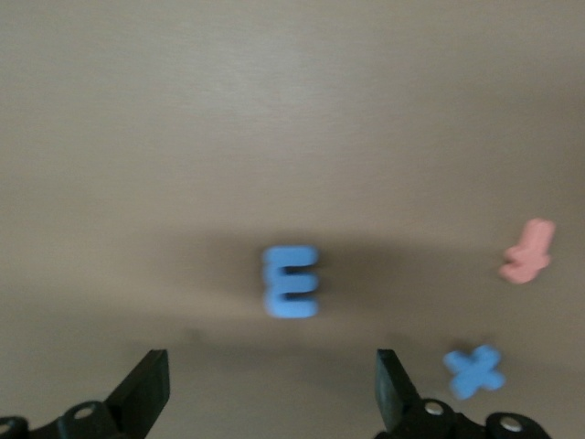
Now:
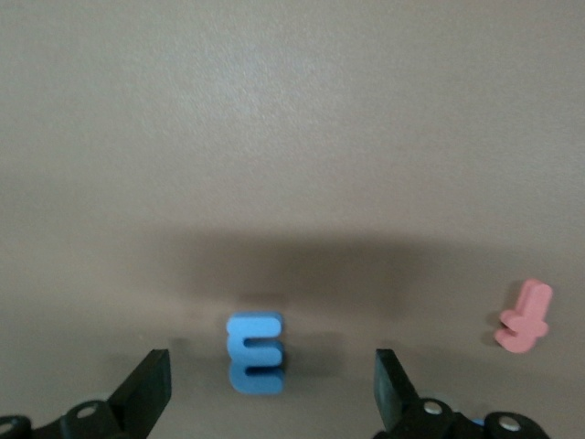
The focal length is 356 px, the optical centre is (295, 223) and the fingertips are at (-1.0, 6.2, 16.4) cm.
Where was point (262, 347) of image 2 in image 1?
[298, 275]
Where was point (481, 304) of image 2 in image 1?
[487, 245]
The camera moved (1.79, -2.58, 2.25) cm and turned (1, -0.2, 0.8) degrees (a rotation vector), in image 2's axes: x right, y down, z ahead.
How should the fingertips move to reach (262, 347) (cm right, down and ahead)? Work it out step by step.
In image 1: (298, 275)
Lens distortion: small
Without the rotation = (298, 275) rotated by (-1, 0.2, -0.8) degrees = (300, 281)
Disparity in y = 281 - 347 = -66 px
Pixels from centre = 281 - 223 = 58 px
Depth = (focal length × move down - pixels from centre × move ahead) / disparity = (356 × (-2.58) - 58 × 2.25) / (-66) = (-918.48 - 130.5) / (-66) = -1048.98 / (-66) = 15.9 cm
Right of the camera = (x - centre x) × depth / focal length = (262 - 295) × 15.9 / 356 = -1.5 cm
Down from the camera = (y - centre y) × depth / focal length = (347 - 223) × 15.9 / 356 = 5.5 cm
Offset = (right, down, depth) - fingertips = (-1.5, 5.5, 15.9) - (-1.0, 6.2, 16.4) = (-0.5, -0.7, -0.5) cm
Would closing now pinch that exact spot? yes
